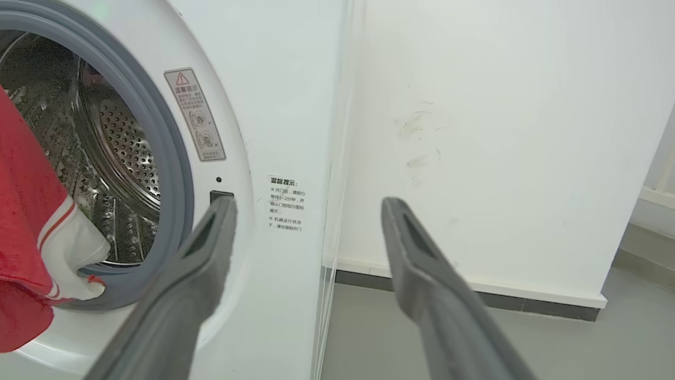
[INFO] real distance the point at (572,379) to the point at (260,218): 84.2 cm.
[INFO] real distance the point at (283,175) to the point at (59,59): 59.9 cm.
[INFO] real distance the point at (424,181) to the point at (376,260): 24.9 cm.
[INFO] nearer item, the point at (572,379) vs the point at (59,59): The point at (59,59).
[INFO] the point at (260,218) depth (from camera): 31.5 cm.
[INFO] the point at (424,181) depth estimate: 92.0 cm.
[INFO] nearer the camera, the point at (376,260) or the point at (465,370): The point at (465,370).
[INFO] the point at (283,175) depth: 29.9 cm.
